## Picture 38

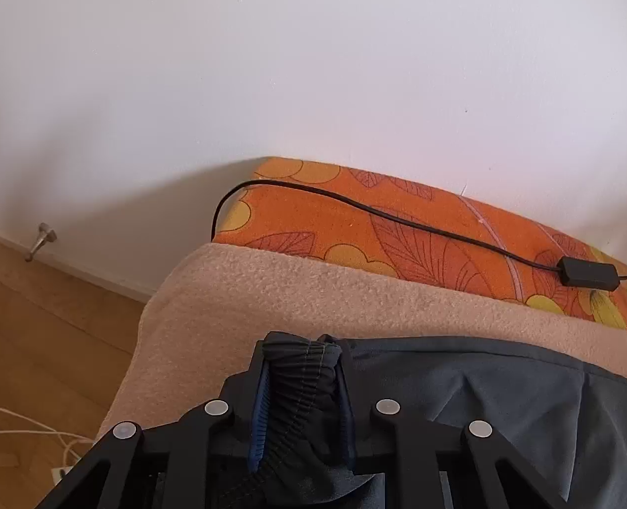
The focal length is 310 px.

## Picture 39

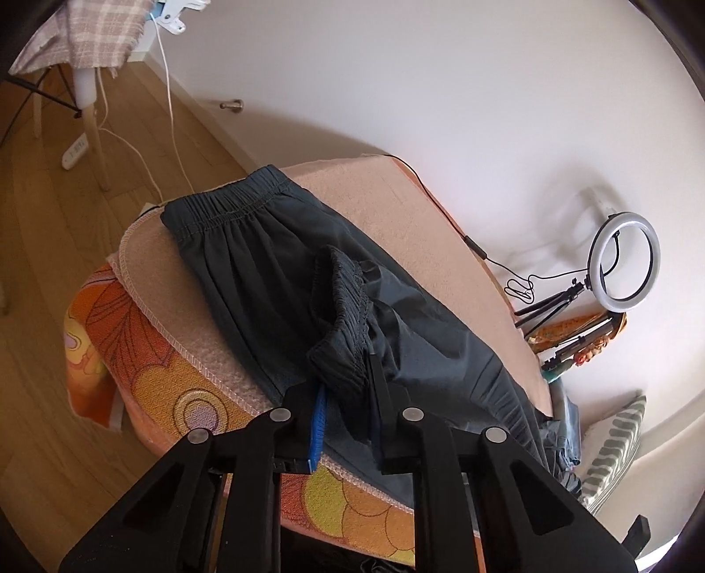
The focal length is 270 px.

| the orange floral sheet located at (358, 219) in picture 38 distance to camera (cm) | 20.1 |
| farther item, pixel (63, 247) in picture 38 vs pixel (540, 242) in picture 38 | pixel (63, 247) in picture 38 |
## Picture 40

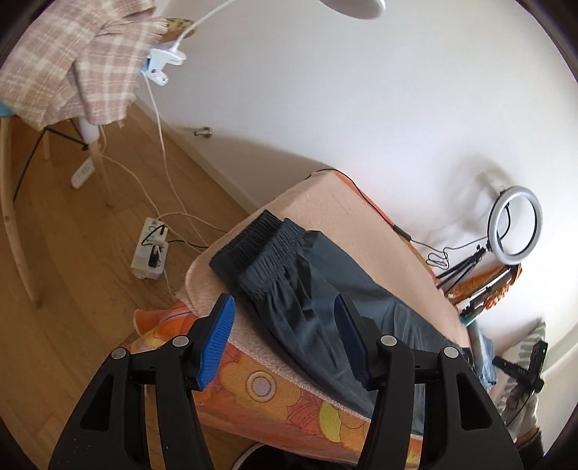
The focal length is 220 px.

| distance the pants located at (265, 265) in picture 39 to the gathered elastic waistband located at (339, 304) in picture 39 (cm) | 5.1 |
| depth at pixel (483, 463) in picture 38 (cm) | 5.1 |
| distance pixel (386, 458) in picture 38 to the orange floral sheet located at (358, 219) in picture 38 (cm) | 15.7 |
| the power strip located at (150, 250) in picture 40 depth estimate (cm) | 44.8 |
